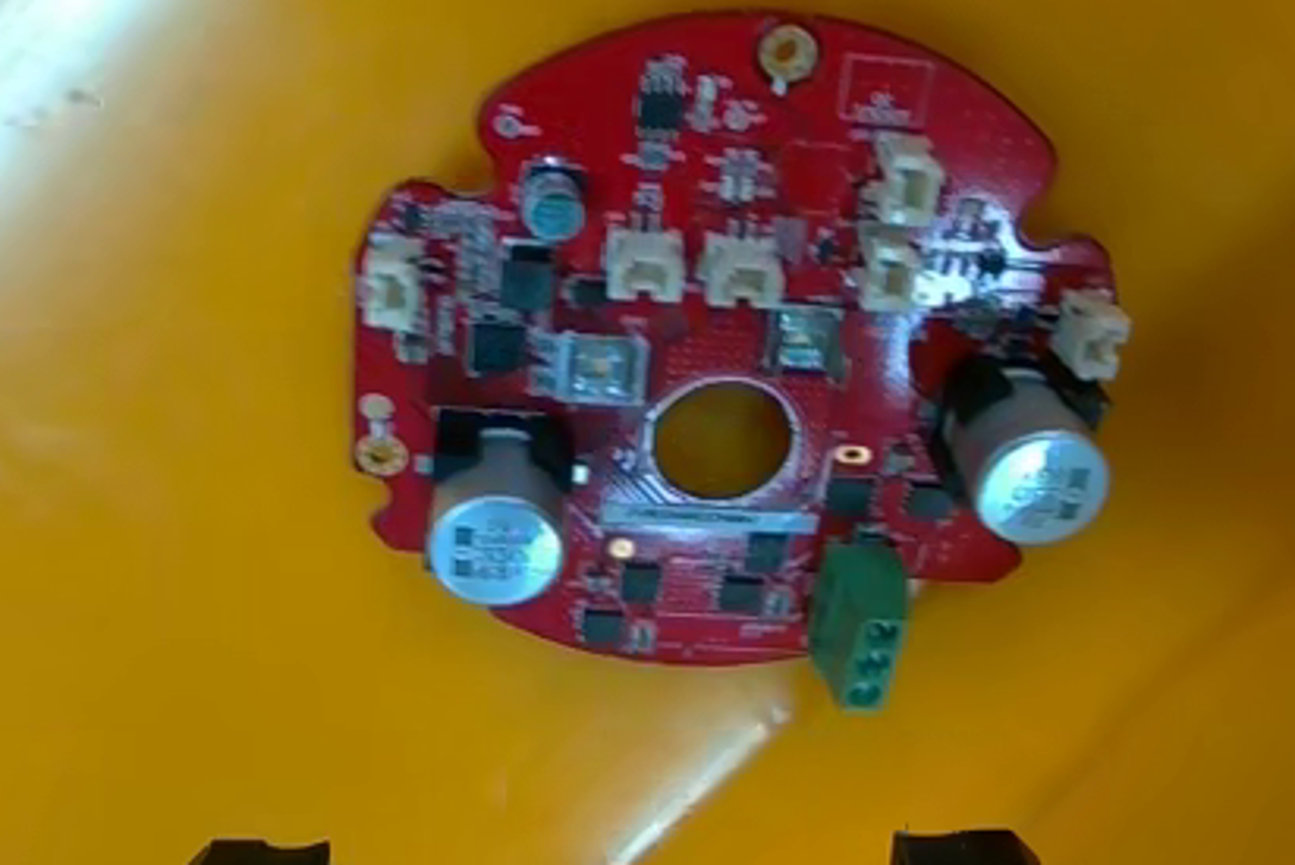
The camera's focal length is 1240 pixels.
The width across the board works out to 88 mm.
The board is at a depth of 148 mm.
